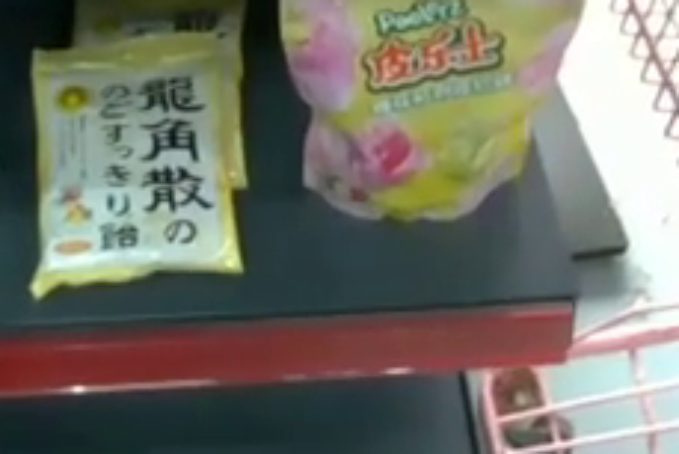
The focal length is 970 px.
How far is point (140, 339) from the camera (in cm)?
60.4
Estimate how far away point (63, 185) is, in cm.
63.9
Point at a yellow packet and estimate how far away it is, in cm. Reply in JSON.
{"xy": [131, 96], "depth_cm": 67.3}
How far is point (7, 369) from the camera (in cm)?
60.6
